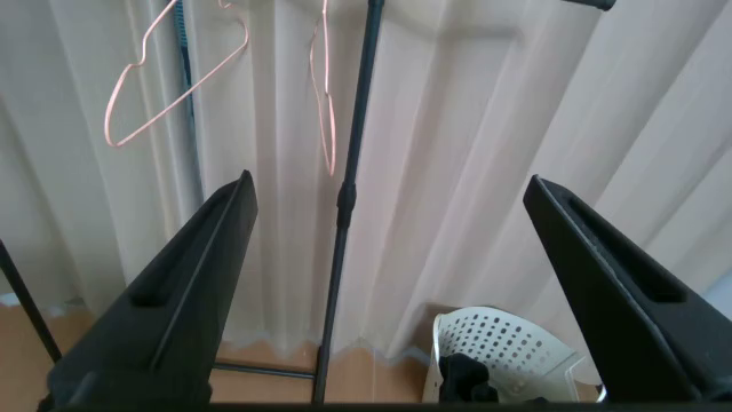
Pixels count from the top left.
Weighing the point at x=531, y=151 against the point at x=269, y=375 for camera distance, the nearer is the point at x=531, y=151.
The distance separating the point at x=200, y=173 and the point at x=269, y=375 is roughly 0.737 m.
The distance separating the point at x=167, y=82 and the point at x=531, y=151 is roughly 0.761 m.
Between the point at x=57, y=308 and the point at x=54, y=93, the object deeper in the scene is the point at x=57, y=308.
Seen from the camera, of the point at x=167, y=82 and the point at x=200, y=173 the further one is the point at x=200, y=173.
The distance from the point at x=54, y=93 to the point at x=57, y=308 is 0.857 m.
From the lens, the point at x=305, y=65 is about 0.726 m away.
